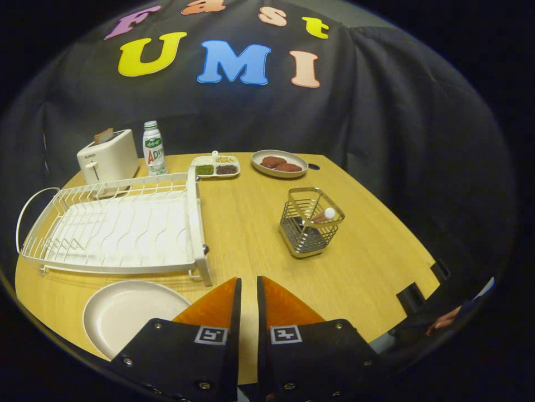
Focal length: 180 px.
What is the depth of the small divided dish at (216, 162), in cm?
58.4
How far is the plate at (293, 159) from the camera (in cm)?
62.7
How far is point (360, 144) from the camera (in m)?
0.864
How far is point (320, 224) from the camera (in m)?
0.226
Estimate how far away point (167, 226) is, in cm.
32.5
